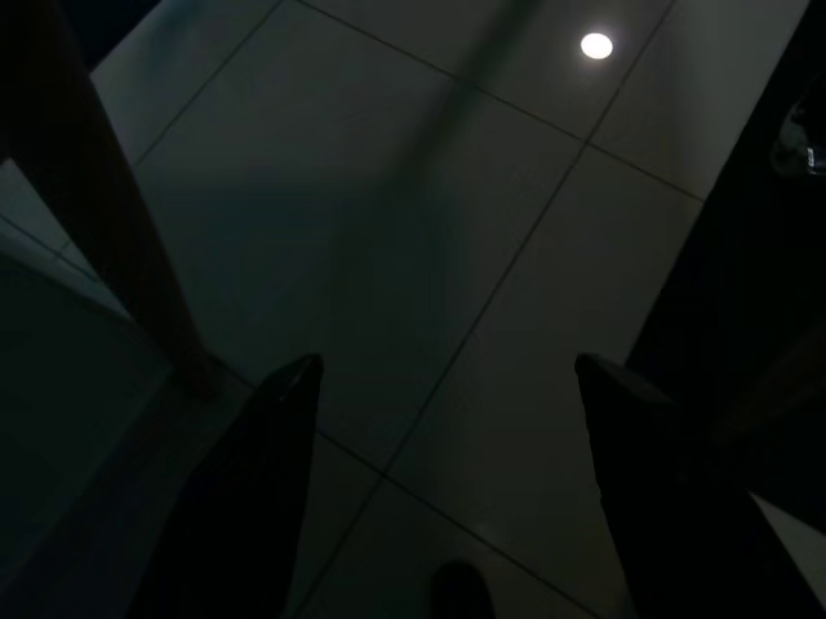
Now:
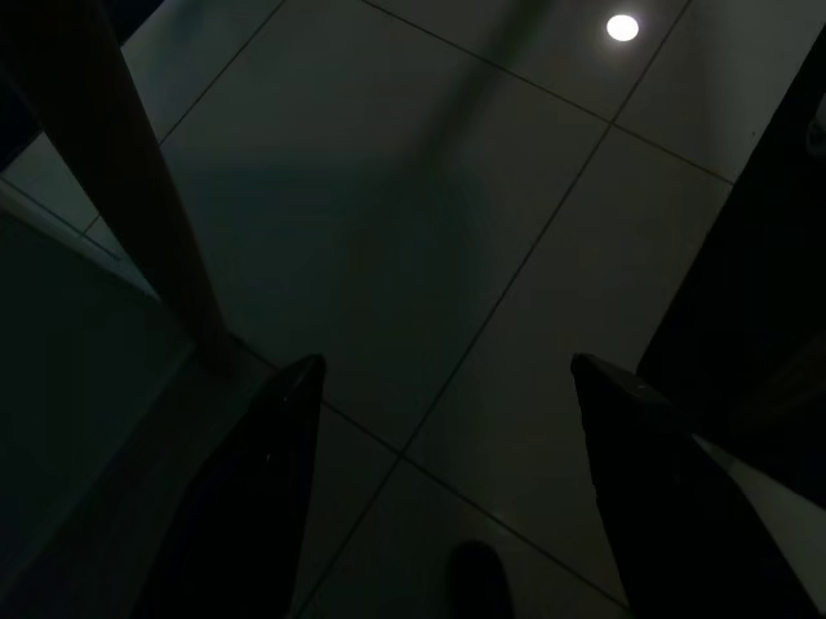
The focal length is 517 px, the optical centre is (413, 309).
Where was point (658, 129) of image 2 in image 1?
[632, 148]
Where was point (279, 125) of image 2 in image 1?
[258, 144]
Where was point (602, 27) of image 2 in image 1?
[576, 45]
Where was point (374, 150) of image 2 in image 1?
[354, 169]
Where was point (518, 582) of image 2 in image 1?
[502, 600]
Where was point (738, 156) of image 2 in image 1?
[709, 174]
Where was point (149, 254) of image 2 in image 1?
[124, 282]
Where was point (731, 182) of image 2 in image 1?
[701, 199]
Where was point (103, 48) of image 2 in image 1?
[75, 84]
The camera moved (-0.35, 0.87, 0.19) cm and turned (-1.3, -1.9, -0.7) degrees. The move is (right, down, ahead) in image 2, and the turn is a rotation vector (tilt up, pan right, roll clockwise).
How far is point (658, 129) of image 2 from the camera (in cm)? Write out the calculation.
In image 1: (632, 148)
Lens distortion: small
Corrected for the turn = (632, 148) rotated by (1.3, 1.9, 0.7) degrees = (656, 135)
Disparity in y = 135 - 129 = 6 px, too small to triangulate
Depth ≈ 78.7 cm
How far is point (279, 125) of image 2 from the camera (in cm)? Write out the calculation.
In image 1: (258, 144)
Lens distortion: small
Corrected for the turn = (258, 144) rotated by (1.3, 1.9, 0.7) degrees = (278, 131)
Disparity in y = 131 - 125 = 6 px, too small to triangulate
Depth ≈ 82.5 cm
